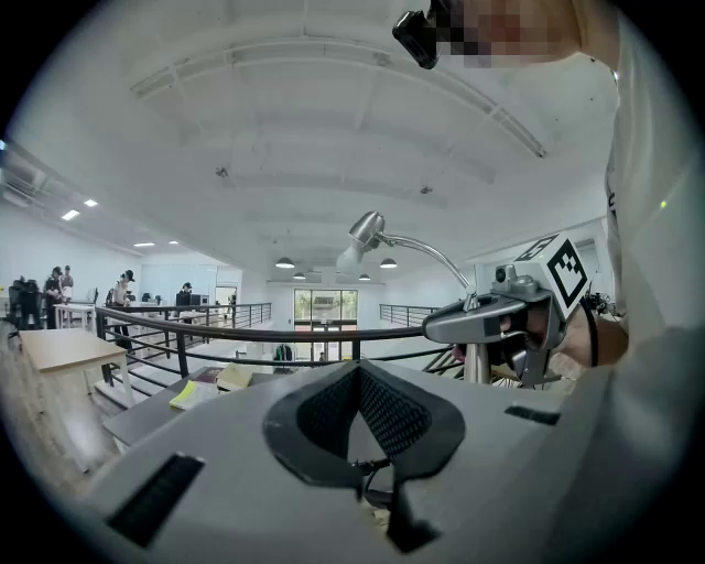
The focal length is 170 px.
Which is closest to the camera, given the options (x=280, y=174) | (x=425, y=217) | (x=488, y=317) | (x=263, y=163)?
(x=488, y=317)

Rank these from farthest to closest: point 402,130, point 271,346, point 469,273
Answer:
point 271,346, point 469,273, point 402,130

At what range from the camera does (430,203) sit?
3.575 m

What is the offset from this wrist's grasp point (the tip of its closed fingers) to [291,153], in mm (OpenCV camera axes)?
(-1065, -2198, 2189)

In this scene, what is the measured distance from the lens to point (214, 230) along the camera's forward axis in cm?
305.8

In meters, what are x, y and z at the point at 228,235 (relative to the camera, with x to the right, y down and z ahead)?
(-3.270, -1.189, 3.650)

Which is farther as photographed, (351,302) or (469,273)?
(351,302)

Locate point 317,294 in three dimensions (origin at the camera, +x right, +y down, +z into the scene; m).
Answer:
(-1.763, 0.679, 7.922)

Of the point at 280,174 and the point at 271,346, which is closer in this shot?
the point at 280,174

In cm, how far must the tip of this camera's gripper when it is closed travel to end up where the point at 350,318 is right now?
826.3

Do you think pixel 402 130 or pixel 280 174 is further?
pixel 280 174

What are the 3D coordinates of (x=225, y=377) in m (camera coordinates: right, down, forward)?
(-0.668, 0.502, 0.661)

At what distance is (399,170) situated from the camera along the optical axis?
269.3 centimetres

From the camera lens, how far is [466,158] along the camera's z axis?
83.34 inches

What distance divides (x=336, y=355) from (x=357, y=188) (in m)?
7.907

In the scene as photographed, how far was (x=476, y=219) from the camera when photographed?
3.573m

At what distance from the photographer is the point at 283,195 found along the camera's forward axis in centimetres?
338.0

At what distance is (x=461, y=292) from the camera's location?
4320 mm

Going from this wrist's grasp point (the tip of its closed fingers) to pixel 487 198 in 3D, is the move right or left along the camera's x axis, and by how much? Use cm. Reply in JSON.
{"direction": "right", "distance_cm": 296.7}

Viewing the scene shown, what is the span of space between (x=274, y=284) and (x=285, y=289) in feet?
1.902

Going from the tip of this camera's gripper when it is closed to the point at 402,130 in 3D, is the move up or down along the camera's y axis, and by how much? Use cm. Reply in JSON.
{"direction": "up", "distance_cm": 223.8}

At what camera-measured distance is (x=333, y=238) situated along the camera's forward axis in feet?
18.082

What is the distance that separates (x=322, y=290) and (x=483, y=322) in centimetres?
801.5

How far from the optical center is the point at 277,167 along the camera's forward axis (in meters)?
2.585

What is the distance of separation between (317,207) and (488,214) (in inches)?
165.20

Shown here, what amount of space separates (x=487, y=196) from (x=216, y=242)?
628.5cm

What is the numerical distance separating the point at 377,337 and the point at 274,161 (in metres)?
3.251
